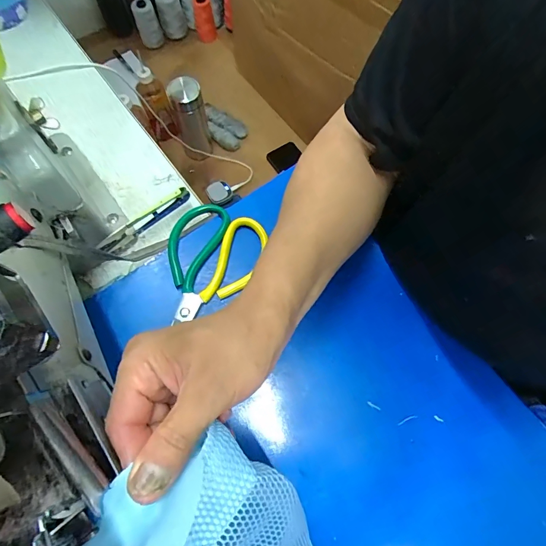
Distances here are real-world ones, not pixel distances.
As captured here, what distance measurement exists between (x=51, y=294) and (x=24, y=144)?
0.121 metres

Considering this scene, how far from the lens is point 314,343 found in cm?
41.1

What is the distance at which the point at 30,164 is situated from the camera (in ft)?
0.913

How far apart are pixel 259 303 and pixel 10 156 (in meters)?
0.221

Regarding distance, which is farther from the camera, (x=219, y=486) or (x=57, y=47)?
(x=57, y=47)

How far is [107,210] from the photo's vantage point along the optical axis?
42.2cm

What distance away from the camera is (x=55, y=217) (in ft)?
1.031

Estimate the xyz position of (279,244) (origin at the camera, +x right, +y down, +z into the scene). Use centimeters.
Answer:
(0.5, -2.1, 27.2)

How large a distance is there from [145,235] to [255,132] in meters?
0.629

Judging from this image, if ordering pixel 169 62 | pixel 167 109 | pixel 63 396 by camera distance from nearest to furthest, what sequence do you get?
pixel 63 396
pixel 167 109
pixel 169 62

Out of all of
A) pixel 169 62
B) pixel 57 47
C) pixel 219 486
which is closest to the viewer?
pixel 219 486

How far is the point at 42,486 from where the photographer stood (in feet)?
0.586

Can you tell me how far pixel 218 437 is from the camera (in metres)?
0.191

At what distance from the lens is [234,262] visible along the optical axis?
0.396 m

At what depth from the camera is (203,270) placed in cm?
39.2

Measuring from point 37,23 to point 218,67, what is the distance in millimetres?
728

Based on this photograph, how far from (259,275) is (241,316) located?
0.131 feet

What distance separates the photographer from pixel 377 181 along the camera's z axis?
33.7 centimetres

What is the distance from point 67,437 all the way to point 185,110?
2.403 feet

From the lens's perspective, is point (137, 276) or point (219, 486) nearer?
point (219, 486)

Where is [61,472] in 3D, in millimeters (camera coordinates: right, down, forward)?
(-100, 94, 169)

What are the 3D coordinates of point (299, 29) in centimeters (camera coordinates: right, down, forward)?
(4.7, -43.1, 63.6)
